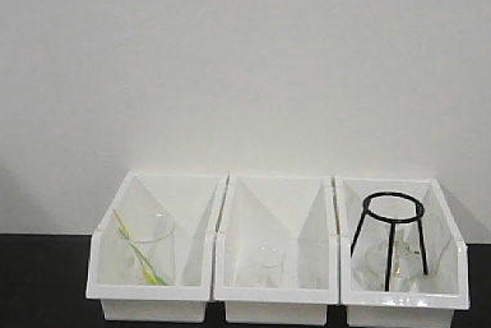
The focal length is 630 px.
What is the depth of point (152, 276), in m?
0.881
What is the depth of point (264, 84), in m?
0.905
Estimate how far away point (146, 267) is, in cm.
87.3
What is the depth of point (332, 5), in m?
0.850
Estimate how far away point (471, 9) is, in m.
0.849
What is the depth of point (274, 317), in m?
0.803
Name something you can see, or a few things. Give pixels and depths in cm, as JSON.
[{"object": "clear glass flask", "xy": [403, 275], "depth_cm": 89.0}, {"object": "small clear glass beaker", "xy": [267, 262], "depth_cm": 92.6}, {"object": "black metal tripod stand", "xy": [420, 206], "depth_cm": 93.9}]
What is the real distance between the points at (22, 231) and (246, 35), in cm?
48.8
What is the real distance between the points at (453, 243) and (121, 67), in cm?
51.5
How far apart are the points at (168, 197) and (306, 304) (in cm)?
29.9
